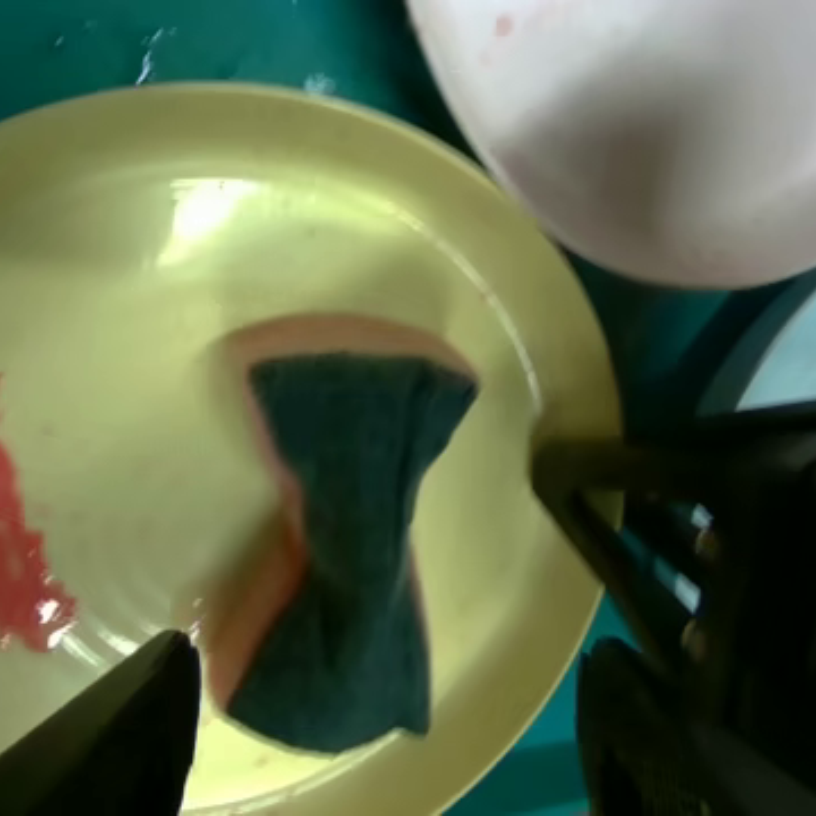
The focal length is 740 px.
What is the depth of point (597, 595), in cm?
19.3
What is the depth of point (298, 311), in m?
0.161
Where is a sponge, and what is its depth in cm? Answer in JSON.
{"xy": [359, 386], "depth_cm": 13.6}
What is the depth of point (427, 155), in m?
0.148
